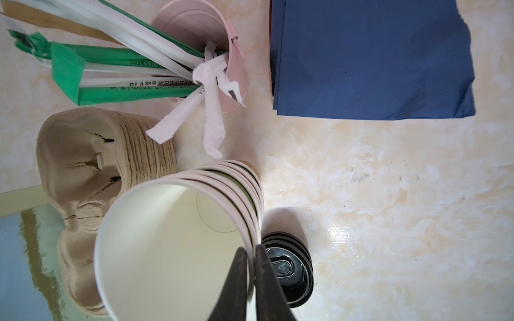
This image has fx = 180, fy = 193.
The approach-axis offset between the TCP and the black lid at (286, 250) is 11.1cm.
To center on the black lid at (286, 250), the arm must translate right.
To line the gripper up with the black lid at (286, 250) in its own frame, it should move 5.0cm to the right and 14.1cm down.
